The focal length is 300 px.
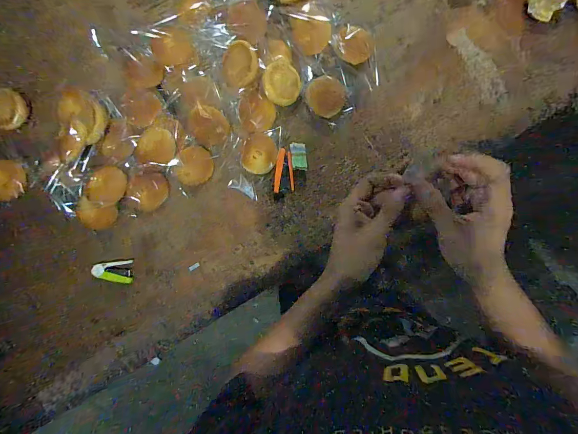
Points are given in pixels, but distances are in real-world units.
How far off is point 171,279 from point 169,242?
0.085 metres

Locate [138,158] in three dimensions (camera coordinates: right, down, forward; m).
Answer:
(-0.346, -0.134, 0.690)

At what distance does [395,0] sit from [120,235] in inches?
34.44

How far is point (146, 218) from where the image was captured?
0.700 metres

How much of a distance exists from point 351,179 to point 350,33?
34.4cm

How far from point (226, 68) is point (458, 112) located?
0.540m

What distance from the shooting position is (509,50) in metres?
0.716

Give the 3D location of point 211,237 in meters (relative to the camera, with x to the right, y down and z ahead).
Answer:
(-0.181, 0.049, 0.704)

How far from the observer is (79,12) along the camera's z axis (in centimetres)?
71.1

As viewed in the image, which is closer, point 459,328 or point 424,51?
point 459,328

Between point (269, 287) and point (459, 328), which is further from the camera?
point (269, 287)

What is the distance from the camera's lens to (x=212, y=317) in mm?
661

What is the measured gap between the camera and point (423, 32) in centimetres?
73.1

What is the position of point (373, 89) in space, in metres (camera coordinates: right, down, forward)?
(0.198, -0.299, 0.707)

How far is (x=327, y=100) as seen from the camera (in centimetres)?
69.6

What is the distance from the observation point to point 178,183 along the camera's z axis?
701mm

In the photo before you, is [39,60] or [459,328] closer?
[459,328]

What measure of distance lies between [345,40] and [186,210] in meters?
0.543

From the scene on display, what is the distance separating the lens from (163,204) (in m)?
0.707

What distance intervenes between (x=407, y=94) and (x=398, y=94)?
20 millimetres

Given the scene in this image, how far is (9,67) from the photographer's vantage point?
0.644 metres
